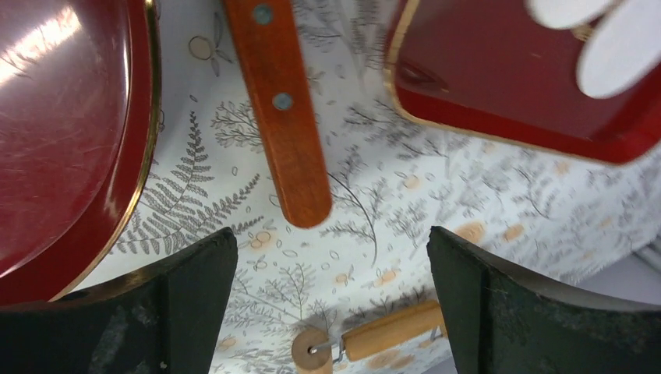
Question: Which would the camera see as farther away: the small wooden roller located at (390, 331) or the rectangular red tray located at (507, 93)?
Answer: small wooden roller

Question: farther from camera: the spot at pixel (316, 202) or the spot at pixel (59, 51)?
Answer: spot at pixel (316, 202)

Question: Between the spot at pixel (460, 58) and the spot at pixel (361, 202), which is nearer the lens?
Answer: spot at pixel (460, 58)

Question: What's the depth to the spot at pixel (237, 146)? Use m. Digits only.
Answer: 0.15

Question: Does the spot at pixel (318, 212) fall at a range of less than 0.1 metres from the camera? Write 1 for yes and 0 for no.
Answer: 0

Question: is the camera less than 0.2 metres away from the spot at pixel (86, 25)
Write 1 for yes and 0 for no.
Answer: 1

